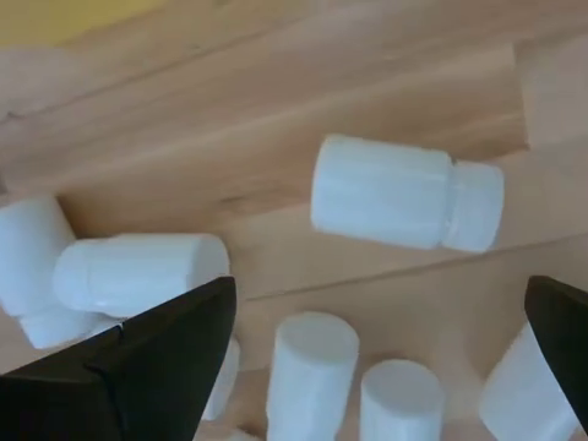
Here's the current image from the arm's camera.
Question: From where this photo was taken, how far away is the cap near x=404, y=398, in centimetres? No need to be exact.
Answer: Somewhere near 18 centimetres.

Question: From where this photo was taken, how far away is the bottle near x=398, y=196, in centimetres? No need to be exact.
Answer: Somewhere near 15 centimetres.

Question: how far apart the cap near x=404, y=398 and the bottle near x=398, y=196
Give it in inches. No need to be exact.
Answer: They're about 4 inches apart.

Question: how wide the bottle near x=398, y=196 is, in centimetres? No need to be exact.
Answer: Roughly 4 centimetres.

